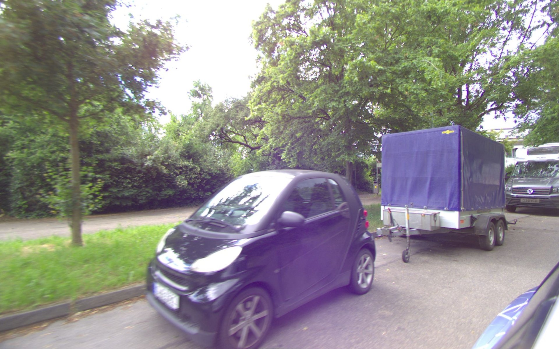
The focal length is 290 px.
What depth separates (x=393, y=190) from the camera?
20.7 ft

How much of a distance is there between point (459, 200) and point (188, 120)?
22.0 m

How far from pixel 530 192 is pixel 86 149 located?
710 inches

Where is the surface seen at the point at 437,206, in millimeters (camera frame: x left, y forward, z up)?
(-3138, 5609, -662)

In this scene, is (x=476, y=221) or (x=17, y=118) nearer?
(x=17, y=118)

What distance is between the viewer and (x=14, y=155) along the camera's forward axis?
32.8 feet

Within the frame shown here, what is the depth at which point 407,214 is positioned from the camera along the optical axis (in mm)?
5306

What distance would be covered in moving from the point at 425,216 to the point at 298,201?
97.7 inches

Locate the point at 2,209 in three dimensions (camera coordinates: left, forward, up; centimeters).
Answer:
(1038, 1099, -142)

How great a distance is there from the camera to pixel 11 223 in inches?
378

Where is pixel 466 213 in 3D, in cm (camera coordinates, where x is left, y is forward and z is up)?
(-366, 554, -78)

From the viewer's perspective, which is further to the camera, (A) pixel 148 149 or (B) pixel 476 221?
(A) pixel 148 149

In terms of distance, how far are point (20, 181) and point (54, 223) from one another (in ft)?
9.96

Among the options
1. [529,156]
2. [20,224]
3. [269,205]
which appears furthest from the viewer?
[529,156]

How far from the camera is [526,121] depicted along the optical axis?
27.3 metres

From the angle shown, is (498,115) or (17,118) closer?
(17,118)

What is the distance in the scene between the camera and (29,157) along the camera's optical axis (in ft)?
33.7

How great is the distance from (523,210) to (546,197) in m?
0.99

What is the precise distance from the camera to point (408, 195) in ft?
19.8

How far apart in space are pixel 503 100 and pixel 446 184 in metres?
16.7

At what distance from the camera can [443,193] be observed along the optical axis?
5530mm

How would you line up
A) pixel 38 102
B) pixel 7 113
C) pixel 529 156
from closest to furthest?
pixel 7 113, pixel 38 102, pixel 529 156

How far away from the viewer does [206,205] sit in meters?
3.61
